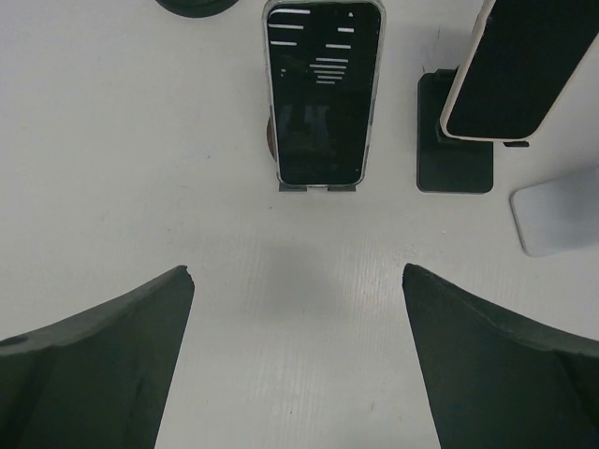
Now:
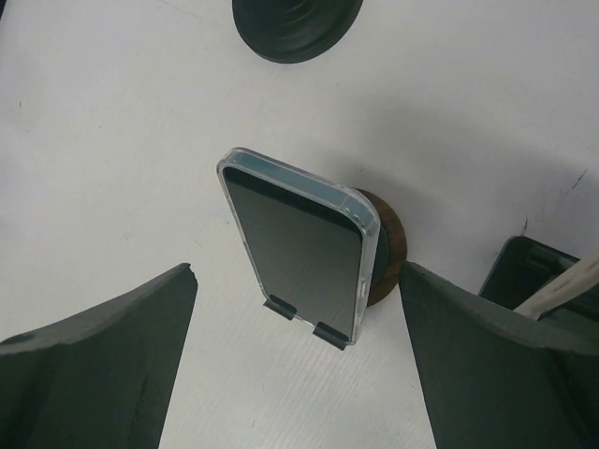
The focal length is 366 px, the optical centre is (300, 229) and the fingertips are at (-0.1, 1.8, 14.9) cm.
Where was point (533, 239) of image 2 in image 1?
[432, 71]
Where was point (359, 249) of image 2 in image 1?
[377, 40]
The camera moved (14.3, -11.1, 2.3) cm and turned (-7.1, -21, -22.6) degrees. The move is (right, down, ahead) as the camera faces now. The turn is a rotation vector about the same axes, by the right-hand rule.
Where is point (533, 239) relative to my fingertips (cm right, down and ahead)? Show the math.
In image 1: (432, 71)
Lens distortion: small
Without the rotation = (432, 71) rotated by (7.1, 21, 22.6) degrees = (719, 78)
Shift in x = 719 - 533 = 186 px
Pixels from centre = 719 - 300 = 419 px
Depth = (focal length · move right - pixels from centre · move ahead) / shift = (366 · 14.3 - 419 · 2.3) / 186 = (5233.8 - 963.7) / 186 = 4270.1 / 186 = 23.0 cm
Right of the camera ≈ 14.8 cm
Down from the camera ≈ 0.7 cm
Offset = (right, down, depth) - fingertips = (14.8, 0.7, 23.0) - (-0.1, 1.8, 14.9) = (14.9, -1.1, 8.1) cm
Is that point where the fingertips would close? no
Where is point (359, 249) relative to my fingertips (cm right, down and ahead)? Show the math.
In image 1: (377, 40)
Lens distortion: small
Without the rotation = (377, 40) rotated by (7.1, 21, 22.6) degrees = (653, 19)
Shift in x = 653 - 359 = 294 px
Pixels from centre = 653 - 300 = 353 px
Depth = (focal length · move right - pixels from centre · move ahead) / shift = (366 · 14.3 - 353 · 2.3) / 294 = (5233.8 - 811.9) / 294 = 4421.9 / 294 = 15.0 cm
Right of the camera = (x - centre x) · depth / focal length = (359 - 300) · 15.0 / 366 = 2.4 cm
Down from the camera = (y - centre y) · depth / focal length = (249 - 229) · 15.0 / 366 = 0.8 cm
Offset = (right, down, depth) - fingertips = (2.4, 0.8, 15.0) - (-0.1, 1.8, 14.9) = (2.5, -1.0, 0.1) cm
Is that point where the fingertips would close? maybe
